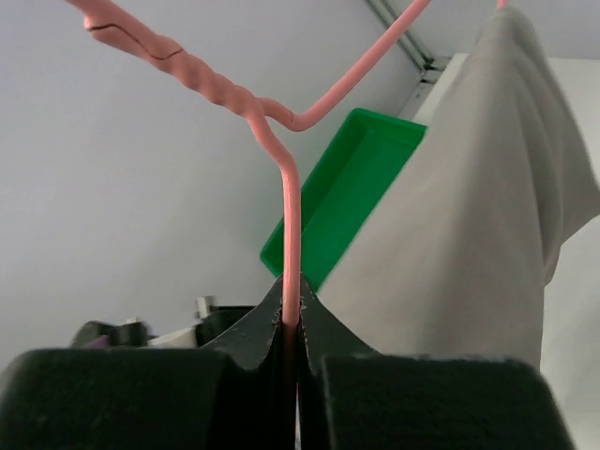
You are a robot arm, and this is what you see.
1. distance from point <3, 234> to point <242, 300> (centimeters)? Roughly is fine.
About 45 centimeters.
2. Report the depth value at point <3, 234>. (Unit: centimeters) Roughly is fine.
About 54 centimeters.
3. Could you estimate how far point <271, 84> is from the camera (centimeters)? Roughly is fine.
About 65 centimeters.
4. Looking at this photo, would you say point <100, 426> is nearer to the camera than point <405, 64>?
Yes.
